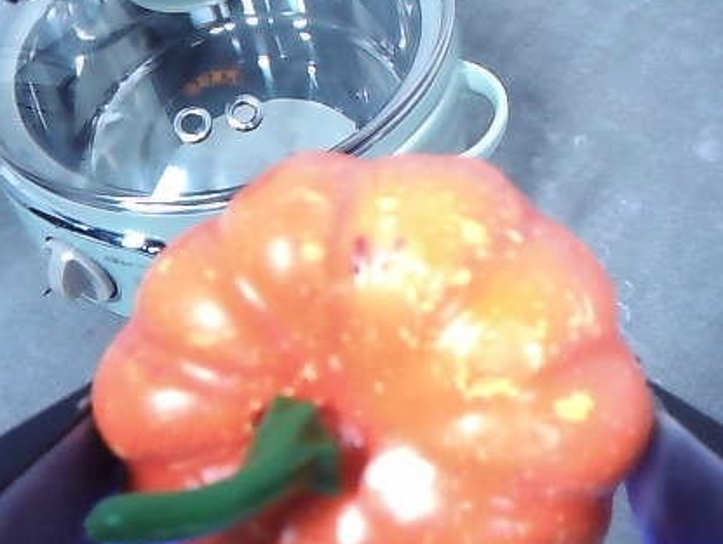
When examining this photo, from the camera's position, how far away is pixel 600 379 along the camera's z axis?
0.325 feet

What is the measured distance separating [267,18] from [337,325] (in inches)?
16.31

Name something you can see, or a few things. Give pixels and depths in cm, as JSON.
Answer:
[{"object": "orange-red pumpkin", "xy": [378, 401], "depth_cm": 9.9}]

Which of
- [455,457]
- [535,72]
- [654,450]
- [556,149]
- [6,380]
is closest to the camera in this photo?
[455,457]

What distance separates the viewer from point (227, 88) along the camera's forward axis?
503 millimetres

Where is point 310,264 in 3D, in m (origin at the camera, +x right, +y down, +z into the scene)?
(-0.006, -0.001, 0.100)

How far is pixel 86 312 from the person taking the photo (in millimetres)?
466

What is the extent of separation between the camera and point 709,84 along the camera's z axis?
50.3cm

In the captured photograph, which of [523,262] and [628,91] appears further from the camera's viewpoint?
[628,91]

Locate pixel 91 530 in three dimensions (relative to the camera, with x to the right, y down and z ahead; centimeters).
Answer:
(-2.7, 2.6, 8.2)

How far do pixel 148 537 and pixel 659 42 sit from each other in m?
0.532

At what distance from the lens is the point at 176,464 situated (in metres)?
0.104

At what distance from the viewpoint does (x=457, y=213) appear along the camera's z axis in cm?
10.0

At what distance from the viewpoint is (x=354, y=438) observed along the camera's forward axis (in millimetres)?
99

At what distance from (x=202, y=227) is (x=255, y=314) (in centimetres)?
1.8

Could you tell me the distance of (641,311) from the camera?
424mm

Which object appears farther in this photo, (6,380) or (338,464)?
(6,380)

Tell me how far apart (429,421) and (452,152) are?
293mm
